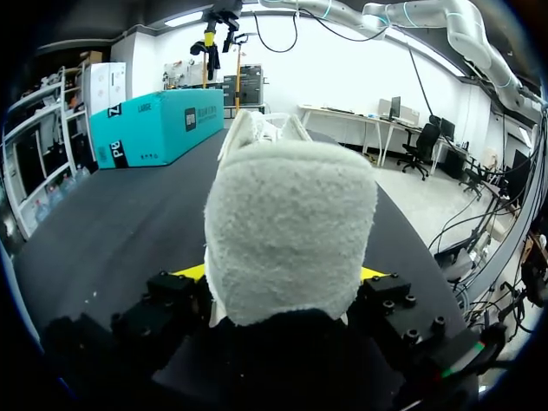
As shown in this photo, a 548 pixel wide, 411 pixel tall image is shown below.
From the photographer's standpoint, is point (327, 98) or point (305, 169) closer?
point (305, 169)

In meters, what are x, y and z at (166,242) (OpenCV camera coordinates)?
(-0.109, 0.038, 0.160)

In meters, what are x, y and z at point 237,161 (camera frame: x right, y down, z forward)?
(-0.010, -0.012, 0.050)

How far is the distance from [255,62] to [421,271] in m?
3.26

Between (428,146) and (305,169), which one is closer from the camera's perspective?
(305,169)

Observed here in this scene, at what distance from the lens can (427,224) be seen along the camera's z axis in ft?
4.49

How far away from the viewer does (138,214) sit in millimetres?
193

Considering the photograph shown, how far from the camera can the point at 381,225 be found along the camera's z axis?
192 mm

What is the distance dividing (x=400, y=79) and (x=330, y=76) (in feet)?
4.96

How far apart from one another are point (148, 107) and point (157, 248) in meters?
0.28

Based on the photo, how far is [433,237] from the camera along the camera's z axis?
3.964 feet

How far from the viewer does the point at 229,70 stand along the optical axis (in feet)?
7.36

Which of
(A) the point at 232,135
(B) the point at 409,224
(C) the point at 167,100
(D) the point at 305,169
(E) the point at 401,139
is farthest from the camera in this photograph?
(E) the point at 401,139

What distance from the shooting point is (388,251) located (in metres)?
0.16

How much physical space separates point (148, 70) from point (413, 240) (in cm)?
407.2

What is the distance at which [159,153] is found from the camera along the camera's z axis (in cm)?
31.2

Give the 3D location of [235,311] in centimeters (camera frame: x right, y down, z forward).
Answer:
(-1.4, 3.9, 5.7)

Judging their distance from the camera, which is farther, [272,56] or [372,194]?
[272,56]

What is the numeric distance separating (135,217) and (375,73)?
3.76 meters

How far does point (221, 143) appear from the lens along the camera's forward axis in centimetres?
45.5

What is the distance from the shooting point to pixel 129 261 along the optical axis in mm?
132

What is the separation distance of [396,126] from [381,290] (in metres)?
3.18

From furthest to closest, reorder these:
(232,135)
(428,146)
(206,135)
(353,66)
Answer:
(353,66) → (428,146) → (206,135) → (232,135)
